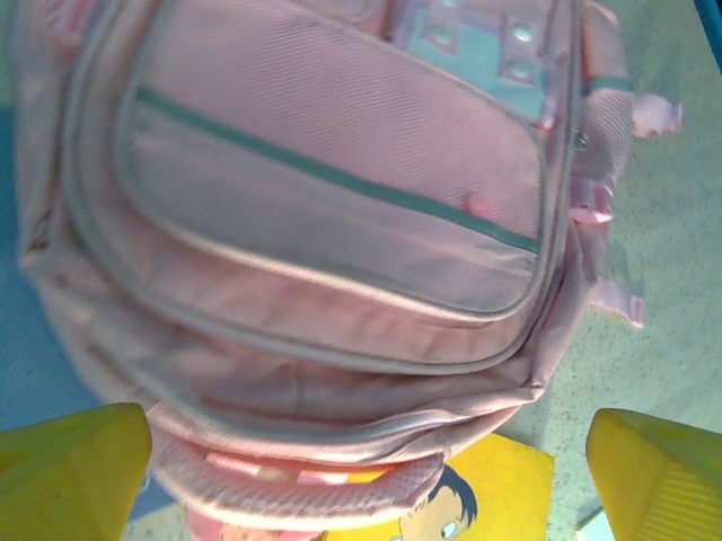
If you want to line up with the backpack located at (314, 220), is it a left or a right move? left
find the forward offset of the pink strap located at (658, 117) from the fingertips along the gripper's pointing direction 30.6 cm
After going 20 cm forward, am I still short of the yellow cartoon book? True or false? false
quick one: wrist camera frame, up or down for the fingers to point at the yellow cartoon book down
Along the gripper's forward direction, how far do the fingertips have left to the backpack? 11.8 cm
On the wrist camera, does the arm need to shift up or down to be pointed dead at the pink strap located at (658, 117)? up
